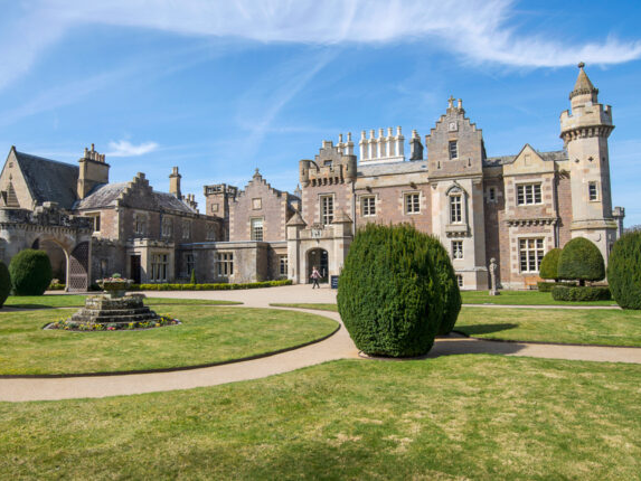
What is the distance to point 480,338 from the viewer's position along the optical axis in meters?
12.7

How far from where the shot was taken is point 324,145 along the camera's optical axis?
41429mm

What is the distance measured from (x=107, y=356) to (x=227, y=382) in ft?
11.2

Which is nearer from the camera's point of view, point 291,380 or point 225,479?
point 225,479

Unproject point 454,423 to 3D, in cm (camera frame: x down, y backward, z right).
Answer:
(226, -600, 165)

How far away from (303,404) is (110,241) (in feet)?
111

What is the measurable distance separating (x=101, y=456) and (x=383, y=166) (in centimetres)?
3716

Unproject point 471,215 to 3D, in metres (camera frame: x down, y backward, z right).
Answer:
(-1.76, -34.08, 10.54)

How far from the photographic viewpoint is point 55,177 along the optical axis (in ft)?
133

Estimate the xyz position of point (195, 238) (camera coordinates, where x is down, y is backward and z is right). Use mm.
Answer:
(-163, -46995, -12550)

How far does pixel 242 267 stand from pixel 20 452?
34.2 metres

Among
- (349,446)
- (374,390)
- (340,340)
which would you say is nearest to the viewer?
(349,446)

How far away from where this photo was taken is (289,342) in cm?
1167

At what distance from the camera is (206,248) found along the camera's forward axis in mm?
40203

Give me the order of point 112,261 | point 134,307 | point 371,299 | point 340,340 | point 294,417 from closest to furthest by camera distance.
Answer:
1. point 294,417
2. point 371,299
3. point 340,340
4. point 134,307
5. point 112,261

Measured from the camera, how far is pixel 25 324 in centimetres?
1427

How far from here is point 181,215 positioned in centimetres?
4526

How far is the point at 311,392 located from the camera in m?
7.32

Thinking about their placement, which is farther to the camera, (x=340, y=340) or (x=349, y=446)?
(x=340, y=340)

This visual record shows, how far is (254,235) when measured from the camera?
4366cm

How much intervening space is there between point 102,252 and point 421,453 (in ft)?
116

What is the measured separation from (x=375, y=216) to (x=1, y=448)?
3390 centimetres
